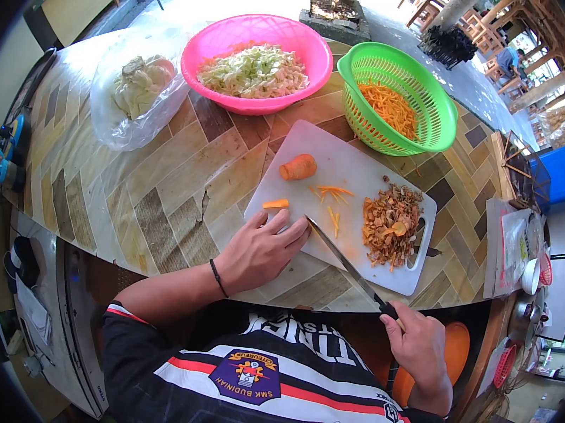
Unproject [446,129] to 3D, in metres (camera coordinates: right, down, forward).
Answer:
(0.292, -0.147, 0.286)

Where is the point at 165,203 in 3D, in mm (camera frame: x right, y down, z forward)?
(-182, -11, 304)

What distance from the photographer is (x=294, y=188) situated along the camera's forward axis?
33.4 cm

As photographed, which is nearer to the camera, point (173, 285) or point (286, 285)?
point (173, 285)

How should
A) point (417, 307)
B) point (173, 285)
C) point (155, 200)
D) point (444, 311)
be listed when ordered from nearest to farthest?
point (173, 285)
point (155, 200)
point (417, 307)
point (444, 311)

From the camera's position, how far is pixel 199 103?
34.0cm

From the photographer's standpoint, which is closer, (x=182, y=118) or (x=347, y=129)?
(x=182, y=118)

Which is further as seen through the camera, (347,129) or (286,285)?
(347,129)

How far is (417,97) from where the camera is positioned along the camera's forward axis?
34.1cm

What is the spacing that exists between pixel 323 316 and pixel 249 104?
0.908 meters

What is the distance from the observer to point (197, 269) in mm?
252

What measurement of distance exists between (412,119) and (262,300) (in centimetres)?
43.8

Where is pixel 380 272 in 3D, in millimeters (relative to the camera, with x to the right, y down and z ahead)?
(163, 103, 329)

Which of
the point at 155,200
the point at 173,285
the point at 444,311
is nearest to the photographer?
the point at 173,285

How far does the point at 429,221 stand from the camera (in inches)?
14.19

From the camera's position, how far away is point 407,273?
336 millimetres

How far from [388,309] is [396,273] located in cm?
10.2

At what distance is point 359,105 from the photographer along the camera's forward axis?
26.6cm

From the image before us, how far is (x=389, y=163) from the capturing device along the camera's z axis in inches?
14.62

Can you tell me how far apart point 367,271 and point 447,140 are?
10.37 inches

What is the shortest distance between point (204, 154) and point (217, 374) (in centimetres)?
30.5

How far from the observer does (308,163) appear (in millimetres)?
319

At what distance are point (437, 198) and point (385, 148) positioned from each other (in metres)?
0.202
